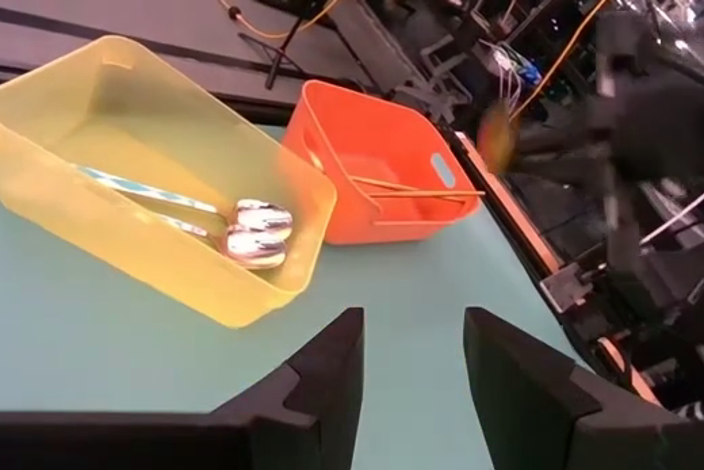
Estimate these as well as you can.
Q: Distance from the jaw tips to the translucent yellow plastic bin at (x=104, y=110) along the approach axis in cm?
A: ~23.1 centimetres
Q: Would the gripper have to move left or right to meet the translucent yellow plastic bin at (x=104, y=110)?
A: Left
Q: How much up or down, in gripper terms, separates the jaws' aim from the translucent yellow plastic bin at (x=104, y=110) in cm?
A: 4.2 centimetres up
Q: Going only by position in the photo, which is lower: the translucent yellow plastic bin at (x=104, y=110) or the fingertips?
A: The fingertips
